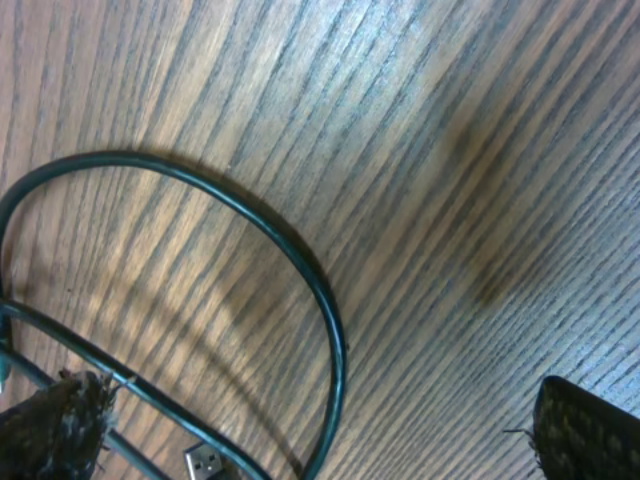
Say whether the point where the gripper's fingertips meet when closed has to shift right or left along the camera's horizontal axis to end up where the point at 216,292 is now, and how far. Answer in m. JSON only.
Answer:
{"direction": "left", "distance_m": 0.036}

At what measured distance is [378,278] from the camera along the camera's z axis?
127 millimetres

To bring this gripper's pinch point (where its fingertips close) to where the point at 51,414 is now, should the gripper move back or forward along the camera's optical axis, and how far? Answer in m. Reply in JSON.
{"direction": "back", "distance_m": 0.020}

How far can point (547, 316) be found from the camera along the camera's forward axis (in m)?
0.12

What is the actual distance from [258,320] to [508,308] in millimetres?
77

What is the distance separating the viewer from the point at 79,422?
0.08 metres

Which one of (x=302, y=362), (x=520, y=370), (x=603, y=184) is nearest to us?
(x=603, y=184)

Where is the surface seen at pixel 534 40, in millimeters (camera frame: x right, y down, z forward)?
(49, -45, 97)

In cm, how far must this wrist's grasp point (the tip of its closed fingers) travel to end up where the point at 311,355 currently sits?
4.8

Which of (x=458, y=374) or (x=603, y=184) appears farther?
(x=458, y=374)

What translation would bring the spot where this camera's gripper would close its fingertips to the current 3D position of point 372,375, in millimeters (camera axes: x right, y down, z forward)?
(16, 9, 43)

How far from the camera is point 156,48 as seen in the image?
12.3 cm

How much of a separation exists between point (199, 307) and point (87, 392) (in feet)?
0.21

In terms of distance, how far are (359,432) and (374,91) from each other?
0.11m

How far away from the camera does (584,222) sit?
10.6 cm

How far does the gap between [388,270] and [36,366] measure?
0.521 ft

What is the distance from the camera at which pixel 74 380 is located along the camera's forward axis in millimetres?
84

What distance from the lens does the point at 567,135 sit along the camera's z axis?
101 mm

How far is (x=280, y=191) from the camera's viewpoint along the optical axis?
12.7cm

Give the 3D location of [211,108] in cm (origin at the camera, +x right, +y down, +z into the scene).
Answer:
(-3.1, -3.8, 12.5)

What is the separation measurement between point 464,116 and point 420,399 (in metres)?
0.09

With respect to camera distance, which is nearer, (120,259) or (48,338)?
(120,259)

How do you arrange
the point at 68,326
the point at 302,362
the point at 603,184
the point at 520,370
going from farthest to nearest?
the point at 68,326
the point at 302,362
the point at 520,370
the point at 603,184

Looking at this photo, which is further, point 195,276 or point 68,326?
point 68,326

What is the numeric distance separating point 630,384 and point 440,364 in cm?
5.0

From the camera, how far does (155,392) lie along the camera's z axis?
16.9 centimetres

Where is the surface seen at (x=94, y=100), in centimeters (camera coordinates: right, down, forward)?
(-7.0, -4.3, 13.5)
